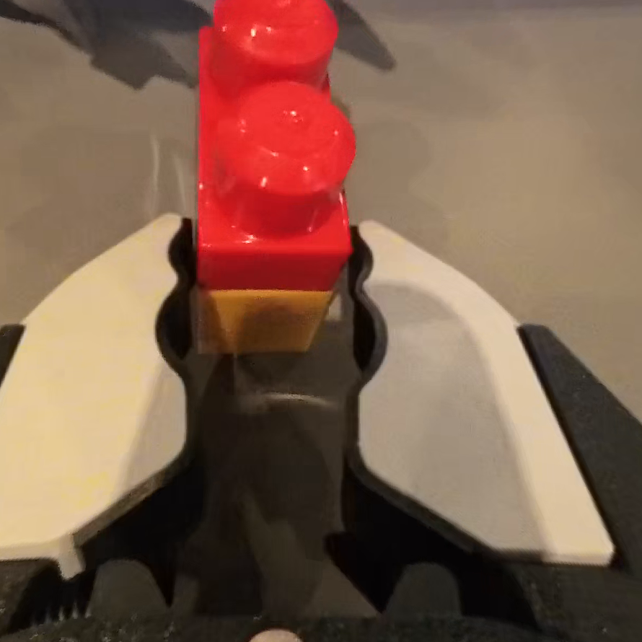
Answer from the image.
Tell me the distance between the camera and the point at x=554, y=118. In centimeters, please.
22.6 cm
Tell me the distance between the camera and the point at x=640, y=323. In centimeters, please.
19.4 cm
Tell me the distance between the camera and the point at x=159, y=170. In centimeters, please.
18.4 cm
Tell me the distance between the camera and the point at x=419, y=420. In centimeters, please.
7.9 cm
